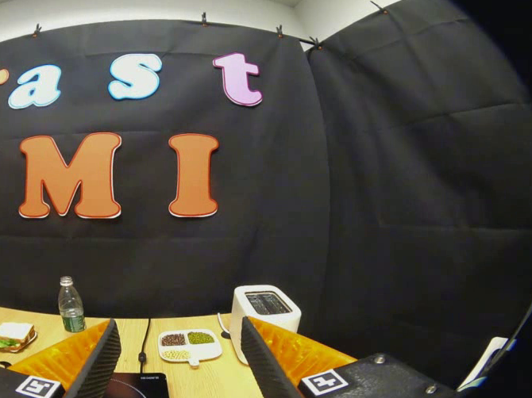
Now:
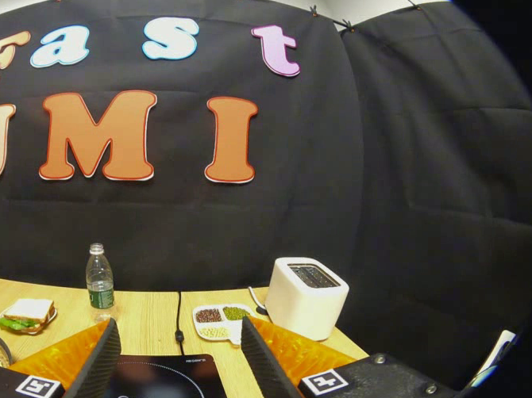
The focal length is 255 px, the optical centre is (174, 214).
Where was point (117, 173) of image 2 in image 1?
[88, 211]
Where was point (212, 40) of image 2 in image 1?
[174, 75]
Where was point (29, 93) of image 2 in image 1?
[8, 134]
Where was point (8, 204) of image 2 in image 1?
out of view
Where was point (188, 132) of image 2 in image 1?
[152, 170]
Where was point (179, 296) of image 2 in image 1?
[148, 322]
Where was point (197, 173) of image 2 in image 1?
[162, 209]
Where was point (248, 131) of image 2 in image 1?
[209, 166]
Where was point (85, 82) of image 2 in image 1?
[57, 124]
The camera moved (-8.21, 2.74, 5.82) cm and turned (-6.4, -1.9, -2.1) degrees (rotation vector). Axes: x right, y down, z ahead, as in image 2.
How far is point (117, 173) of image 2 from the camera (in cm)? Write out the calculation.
In image 1: (88, 211)
Lens distortion: too large to triangulate
Estimated depth ≈ 72.2 cm
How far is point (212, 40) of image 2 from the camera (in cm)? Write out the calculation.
In image 1: (174, 75)
Lens distortion: too large to triangulate
Estimated depth ≈ 66.8 cm
